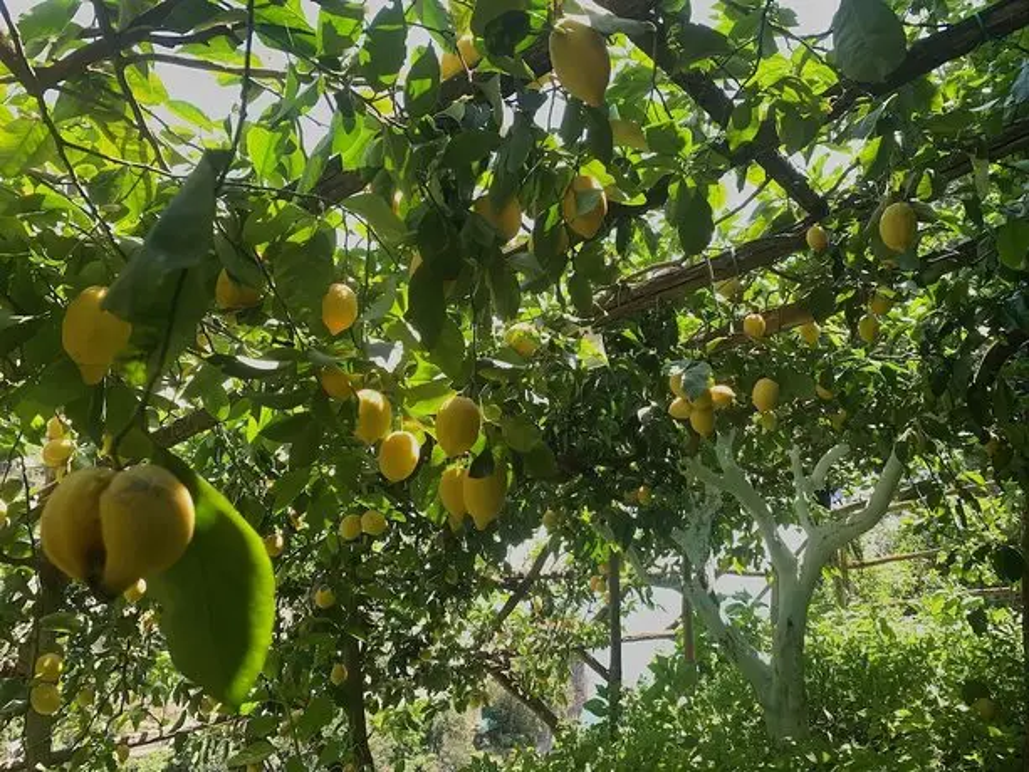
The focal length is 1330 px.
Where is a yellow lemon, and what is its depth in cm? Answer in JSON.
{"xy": [93, 334], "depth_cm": 139.0}
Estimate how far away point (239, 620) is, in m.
1.156
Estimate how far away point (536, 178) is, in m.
1.868
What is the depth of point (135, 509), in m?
1.147
